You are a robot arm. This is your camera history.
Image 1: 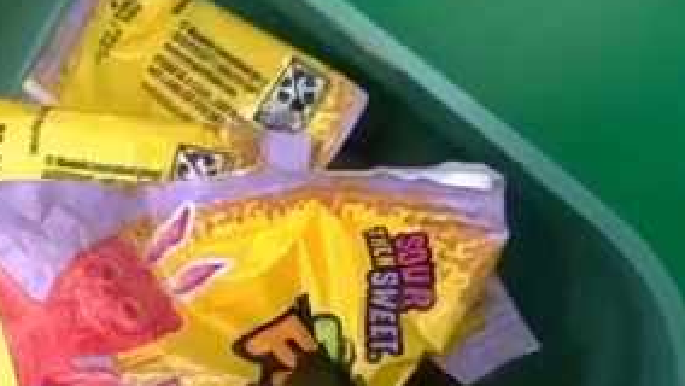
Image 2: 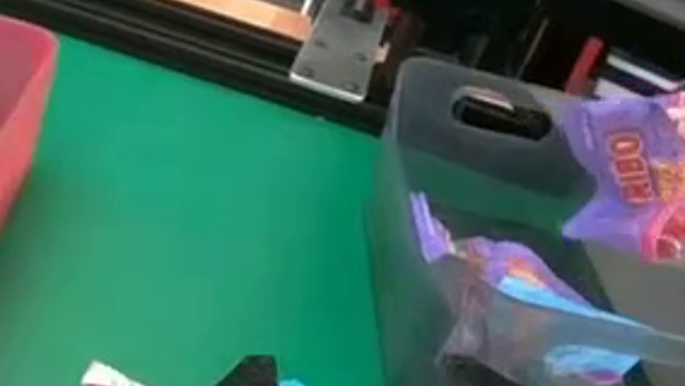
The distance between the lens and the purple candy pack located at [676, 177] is 27.6 cm.
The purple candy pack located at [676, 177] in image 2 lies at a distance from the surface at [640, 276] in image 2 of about 13.4 cm.
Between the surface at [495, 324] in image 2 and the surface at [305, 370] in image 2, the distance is 8.7 cm.
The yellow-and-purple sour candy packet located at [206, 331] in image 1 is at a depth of 10.1 cm.
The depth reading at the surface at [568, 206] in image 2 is 46.9 cm.
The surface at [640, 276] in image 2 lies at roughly 39.8 cm from the camera.
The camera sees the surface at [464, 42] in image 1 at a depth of 15.4 cm.
